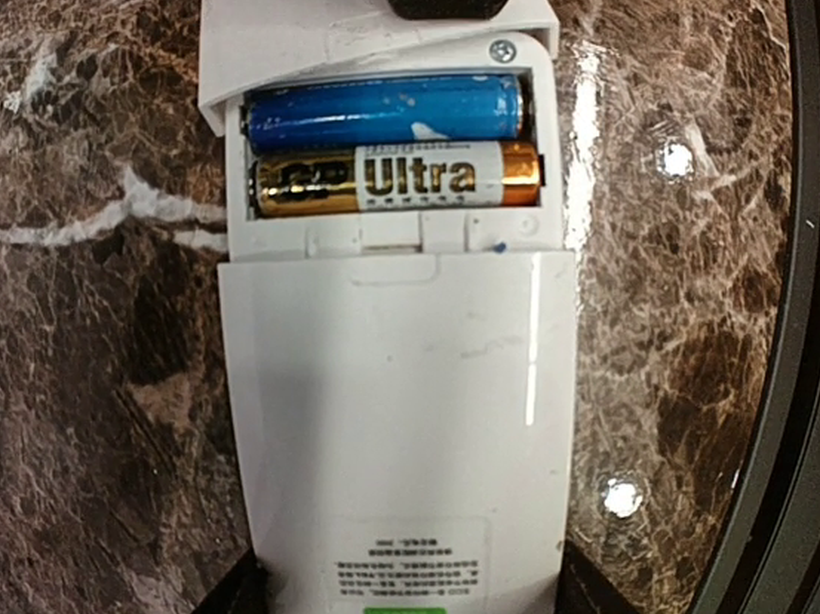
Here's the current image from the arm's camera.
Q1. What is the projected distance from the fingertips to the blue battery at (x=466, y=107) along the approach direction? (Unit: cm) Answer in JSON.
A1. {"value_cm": 1.3}

